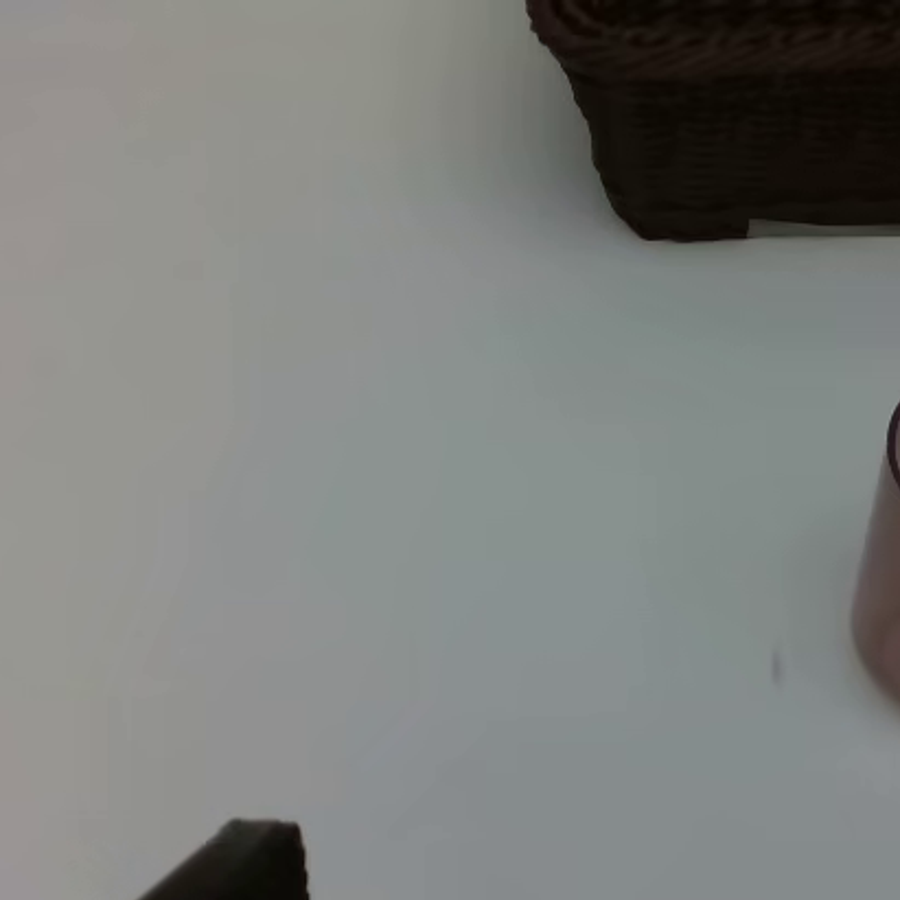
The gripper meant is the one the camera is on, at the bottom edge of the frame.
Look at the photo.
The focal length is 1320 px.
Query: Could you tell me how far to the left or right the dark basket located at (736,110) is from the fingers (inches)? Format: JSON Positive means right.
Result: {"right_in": 1.3}
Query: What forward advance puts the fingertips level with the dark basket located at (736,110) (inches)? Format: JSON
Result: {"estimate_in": 15.2}
